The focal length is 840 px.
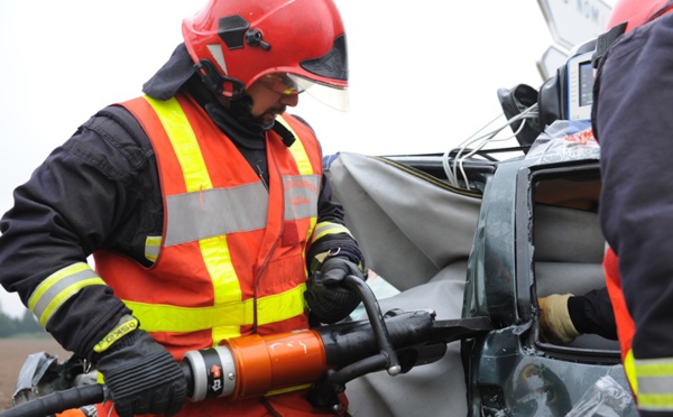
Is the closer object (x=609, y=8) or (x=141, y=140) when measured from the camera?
(x=141, y=140)

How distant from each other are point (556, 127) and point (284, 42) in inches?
39.0

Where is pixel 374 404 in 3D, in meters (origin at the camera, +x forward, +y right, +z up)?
(2.81, 0.13, -0.65)

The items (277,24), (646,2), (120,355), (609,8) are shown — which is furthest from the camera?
(609,8)

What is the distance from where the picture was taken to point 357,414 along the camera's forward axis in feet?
9.23

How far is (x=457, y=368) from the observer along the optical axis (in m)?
2.71

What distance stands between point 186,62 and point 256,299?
29.0 inches

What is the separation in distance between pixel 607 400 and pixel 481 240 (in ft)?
2.39

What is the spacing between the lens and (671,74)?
120 centimetres

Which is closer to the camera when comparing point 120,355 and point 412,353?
point 120,355

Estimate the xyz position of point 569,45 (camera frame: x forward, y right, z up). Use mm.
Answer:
(5609, 1555, 1090)

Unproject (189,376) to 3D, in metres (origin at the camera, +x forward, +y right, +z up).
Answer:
(2.12, -0.37, -0.42)

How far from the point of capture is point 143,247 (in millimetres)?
2252

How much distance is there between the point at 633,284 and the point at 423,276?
7.50ft

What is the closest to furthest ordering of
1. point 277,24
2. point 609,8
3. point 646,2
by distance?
point 646,2 < point 277,24 < point 609,8

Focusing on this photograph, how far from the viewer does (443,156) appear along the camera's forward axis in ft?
11.0

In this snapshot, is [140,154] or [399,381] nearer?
[140,154]

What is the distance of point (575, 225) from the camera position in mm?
2812

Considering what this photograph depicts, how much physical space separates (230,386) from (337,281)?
0.47m

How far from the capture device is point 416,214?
3.24 meters

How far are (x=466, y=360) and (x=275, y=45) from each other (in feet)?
3.76

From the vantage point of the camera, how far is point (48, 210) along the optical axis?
2115 mm

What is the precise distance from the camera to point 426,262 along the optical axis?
341cm
